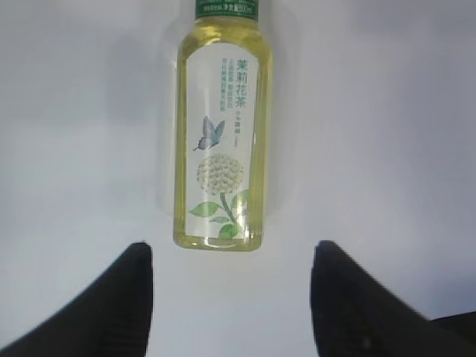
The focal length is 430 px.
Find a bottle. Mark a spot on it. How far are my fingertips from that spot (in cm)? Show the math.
Where the fingertips would meet: pixel (231, 272), depth ≈ 12.0 cm
Bottle: pixel (226, 54), depth ≈ 25.8 cm
Forward = object depth − fingertip depth = 25.8 − 12.0 = 13.8 cm
Right of the fingertips ≈ 0.0 cm
Down from the fingertips ≈ -9.3 cm
Total distance = √(forward² + right² + down²) = √(13.8² + 0.0² + (-9.3)²) = 16.6 cm
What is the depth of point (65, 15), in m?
0.318
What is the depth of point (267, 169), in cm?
32.8
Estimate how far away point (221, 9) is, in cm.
26.6
